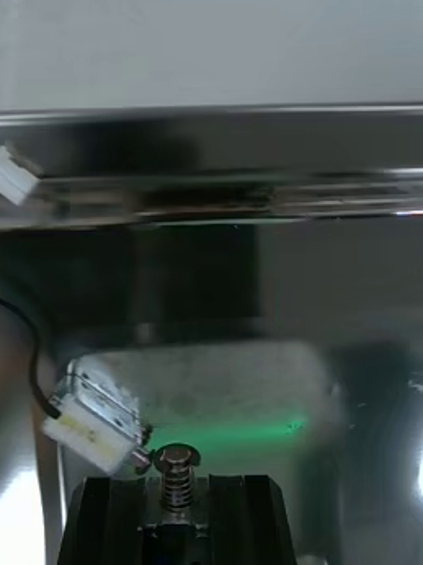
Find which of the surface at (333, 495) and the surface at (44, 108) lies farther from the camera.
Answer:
the surface at (333, 495)
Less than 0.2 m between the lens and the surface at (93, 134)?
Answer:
yes
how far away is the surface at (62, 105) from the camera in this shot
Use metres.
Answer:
0.134 m
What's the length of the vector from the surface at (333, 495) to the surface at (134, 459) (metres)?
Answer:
0.056 m
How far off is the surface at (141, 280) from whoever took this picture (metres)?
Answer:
0.149 m
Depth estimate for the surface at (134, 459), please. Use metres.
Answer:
0.155 m
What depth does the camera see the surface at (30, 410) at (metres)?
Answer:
0.156 m
